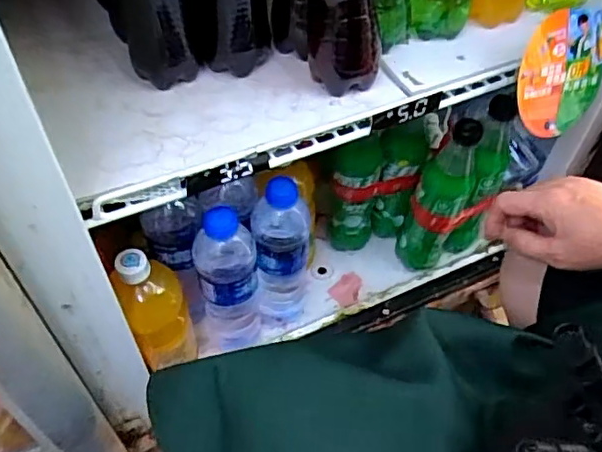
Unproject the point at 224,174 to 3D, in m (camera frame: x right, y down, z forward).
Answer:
(-0.061, -0.041, 0.463)

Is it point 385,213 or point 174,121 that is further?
point 385,213

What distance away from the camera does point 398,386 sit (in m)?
0.400

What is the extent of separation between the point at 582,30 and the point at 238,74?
309 millimetres

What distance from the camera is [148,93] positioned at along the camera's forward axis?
51.9cm

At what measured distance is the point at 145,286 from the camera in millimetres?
569

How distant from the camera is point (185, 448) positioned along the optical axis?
0.520 meters

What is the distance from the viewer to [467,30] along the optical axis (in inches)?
22.64

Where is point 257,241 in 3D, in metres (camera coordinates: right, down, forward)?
(-0.044, 0.016, 0.592)

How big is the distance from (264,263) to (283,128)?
0.188 metres

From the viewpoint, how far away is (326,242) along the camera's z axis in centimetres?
81.8

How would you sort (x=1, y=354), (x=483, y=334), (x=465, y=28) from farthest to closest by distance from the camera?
(x=465, y=28), (x=483, y=334), (x=1, y=354)

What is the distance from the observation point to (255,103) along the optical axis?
520 millimetres

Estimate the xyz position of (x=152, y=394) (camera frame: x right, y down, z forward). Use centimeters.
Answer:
(-13.2, 15.0, 51.5)

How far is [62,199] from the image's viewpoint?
0.373 metres

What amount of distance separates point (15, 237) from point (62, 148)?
107 millimetres

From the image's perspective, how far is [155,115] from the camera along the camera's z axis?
19.70 inches

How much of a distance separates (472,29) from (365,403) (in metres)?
0.384

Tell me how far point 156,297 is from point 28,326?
7.68 inches

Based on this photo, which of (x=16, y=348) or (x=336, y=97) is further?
(x=336, y=97)

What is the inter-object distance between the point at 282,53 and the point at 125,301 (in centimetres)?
28.0

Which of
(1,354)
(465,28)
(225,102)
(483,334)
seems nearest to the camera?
(1,354)

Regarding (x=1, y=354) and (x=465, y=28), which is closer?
(x=1, y=354)
